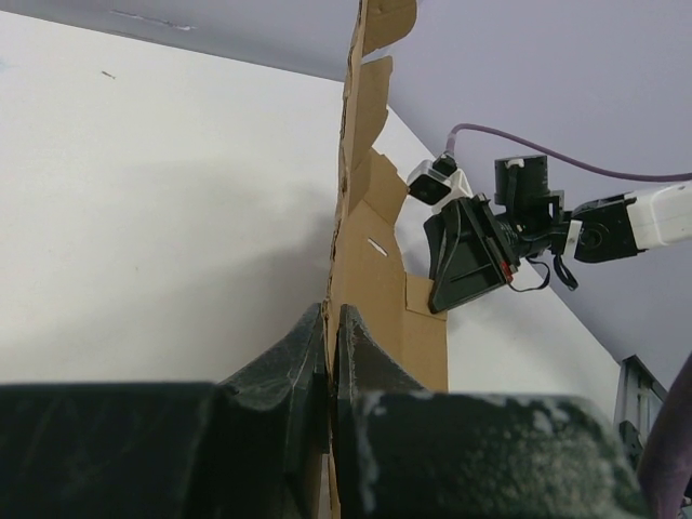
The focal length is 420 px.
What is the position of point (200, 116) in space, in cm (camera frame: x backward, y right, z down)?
(-44.7, -15.9, -15.6)

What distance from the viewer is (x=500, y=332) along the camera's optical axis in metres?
0.541

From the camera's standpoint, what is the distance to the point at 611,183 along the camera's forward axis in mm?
707

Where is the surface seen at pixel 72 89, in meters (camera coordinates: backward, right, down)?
(-0.360, -0.239, -0.150)

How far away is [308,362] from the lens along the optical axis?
90 mm

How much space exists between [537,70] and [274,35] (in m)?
0.454

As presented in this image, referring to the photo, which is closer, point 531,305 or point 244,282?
point 244,282

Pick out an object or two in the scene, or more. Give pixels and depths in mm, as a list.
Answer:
- cardboard (368, 271): 367 mm

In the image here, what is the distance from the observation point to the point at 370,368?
0.087 metres

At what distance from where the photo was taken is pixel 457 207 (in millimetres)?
430

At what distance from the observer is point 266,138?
1.629 feet

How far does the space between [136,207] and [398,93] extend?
70.0 centimetres

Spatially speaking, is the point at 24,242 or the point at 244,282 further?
the point at 244,282

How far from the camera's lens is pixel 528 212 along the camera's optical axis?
45.6 cm

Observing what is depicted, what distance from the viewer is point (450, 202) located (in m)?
0.442

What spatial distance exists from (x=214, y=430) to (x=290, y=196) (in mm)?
430

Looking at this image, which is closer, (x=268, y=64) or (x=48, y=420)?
(x=48, y=420)

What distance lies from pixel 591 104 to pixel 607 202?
1.207ft
